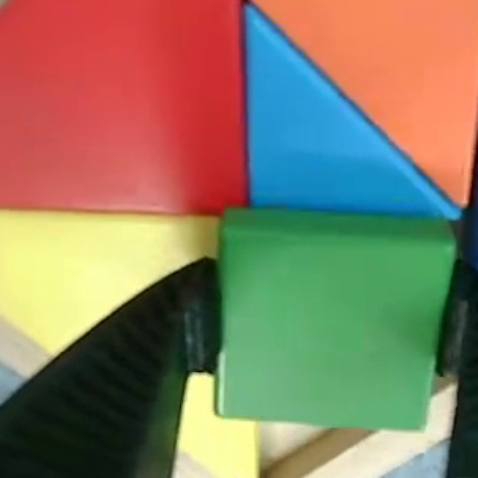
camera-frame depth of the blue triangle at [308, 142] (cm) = 11.2
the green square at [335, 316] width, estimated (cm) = 3.5
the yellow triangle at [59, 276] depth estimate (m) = 0.128
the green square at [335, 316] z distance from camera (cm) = 11.3
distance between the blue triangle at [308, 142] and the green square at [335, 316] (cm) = 2.8
